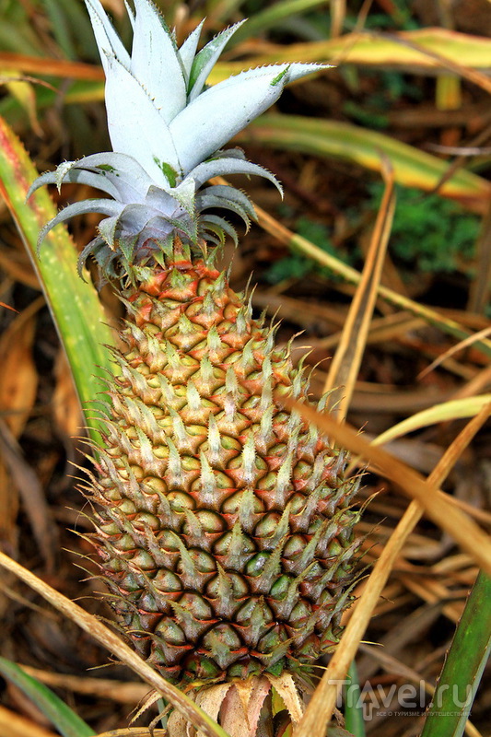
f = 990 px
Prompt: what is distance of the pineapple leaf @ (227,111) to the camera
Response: The depth is 42.0 cm.

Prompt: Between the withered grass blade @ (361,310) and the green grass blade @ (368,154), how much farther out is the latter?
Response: About 15.9 cm further away.

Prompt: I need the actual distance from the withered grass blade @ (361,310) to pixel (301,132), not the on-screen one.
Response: About 23.3 cm.

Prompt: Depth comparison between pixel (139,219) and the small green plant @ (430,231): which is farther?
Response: That's the small green plant @ (430,231).

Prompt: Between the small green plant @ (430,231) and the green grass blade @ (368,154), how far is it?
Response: It's about 10.7 cm.

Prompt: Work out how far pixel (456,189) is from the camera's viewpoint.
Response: It's about 70.2 cm away.

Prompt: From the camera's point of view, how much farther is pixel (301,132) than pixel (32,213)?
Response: I'd say 23.9 cm.

